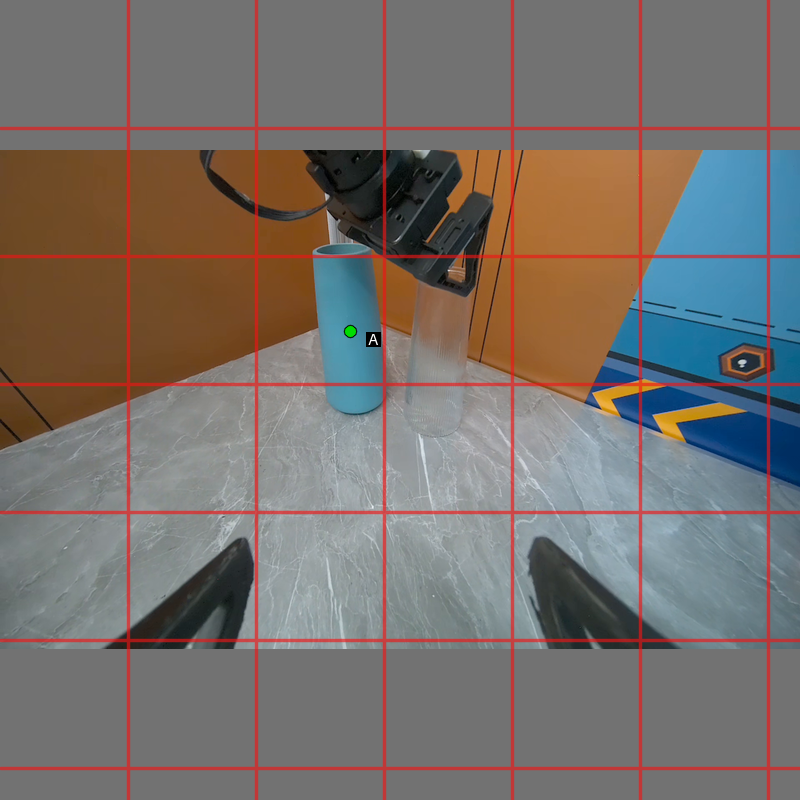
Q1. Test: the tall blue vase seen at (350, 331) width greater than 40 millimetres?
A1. yes

